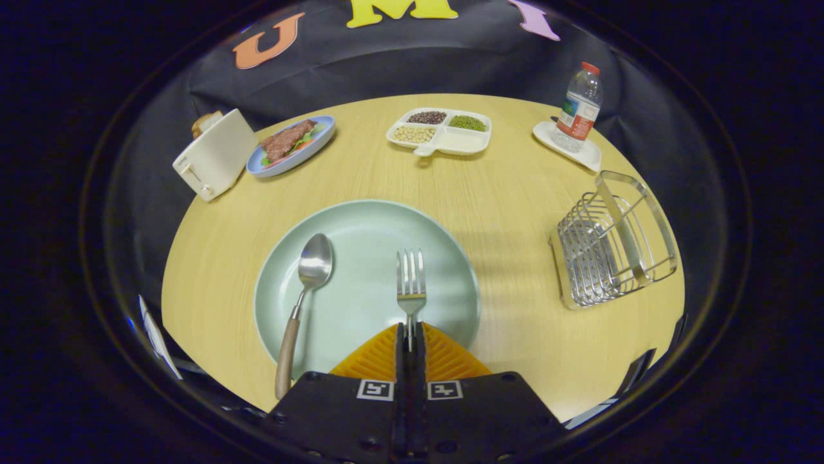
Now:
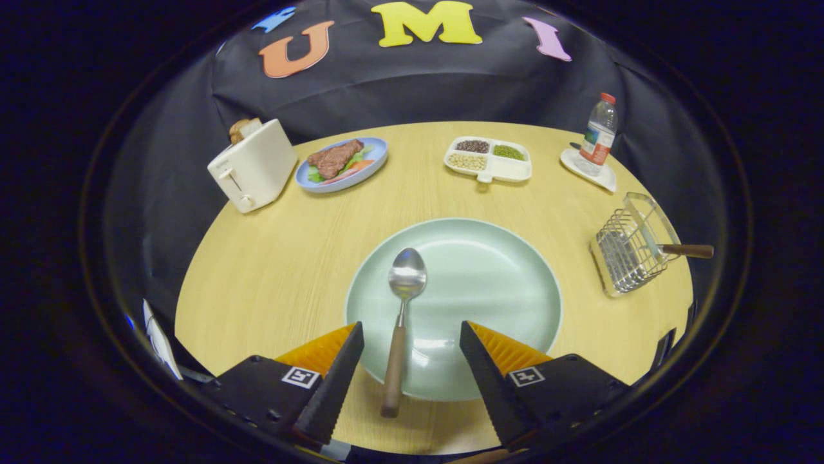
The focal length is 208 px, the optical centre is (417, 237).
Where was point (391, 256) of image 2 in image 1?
[302, 242]
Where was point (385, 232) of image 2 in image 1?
[309, 215]
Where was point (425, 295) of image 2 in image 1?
[330, 285]
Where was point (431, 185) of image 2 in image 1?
[368, 162]
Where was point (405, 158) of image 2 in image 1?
[353, 134]
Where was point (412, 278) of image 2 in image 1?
[314, 269]
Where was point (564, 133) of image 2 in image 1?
[547, 107]
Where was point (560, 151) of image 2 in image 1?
[535, 123]
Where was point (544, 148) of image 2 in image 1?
[516, 120]
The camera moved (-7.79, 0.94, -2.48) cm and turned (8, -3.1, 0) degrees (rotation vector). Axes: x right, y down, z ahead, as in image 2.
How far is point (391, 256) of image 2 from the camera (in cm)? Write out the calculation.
Same point in image 1: (302, 242)
Lens distortion: too large to triangulate
Depth ~ 21.5 cm
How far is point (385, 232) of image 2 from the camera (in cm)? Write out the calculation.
Same point in image 1: (309, 215)
Lens distortion: too large to triangulate
Depth ~ 26.0 cm
